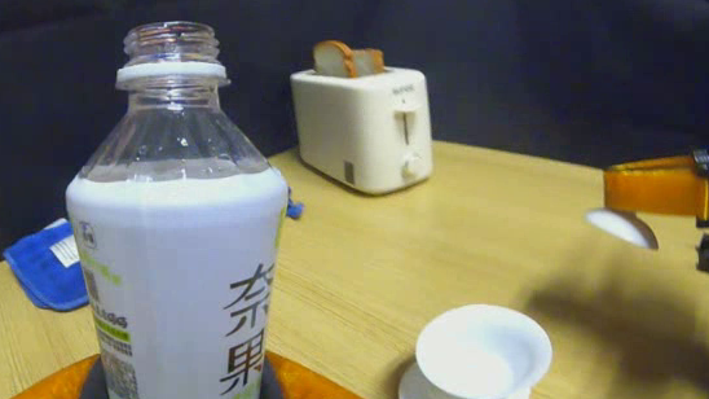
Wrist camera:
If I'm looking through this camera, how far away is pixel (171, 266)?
Looks like 8.3 centimeters.
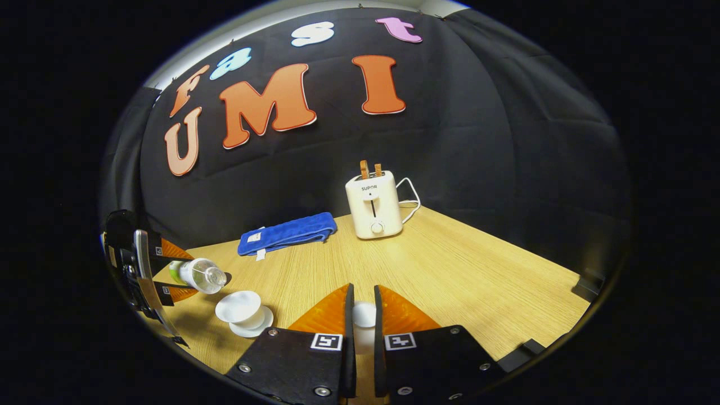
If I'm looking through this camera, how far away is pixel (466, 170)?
Looks like 62.5 centimeters.
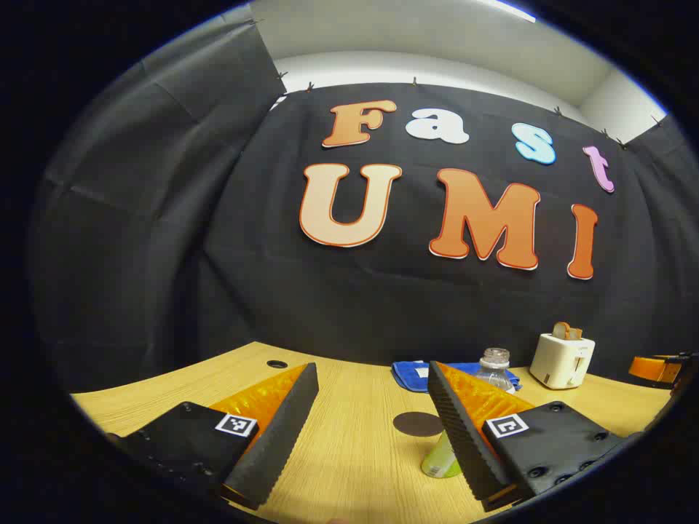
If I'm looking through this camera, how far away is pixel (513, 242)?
Looks like 57.6 centimeters.
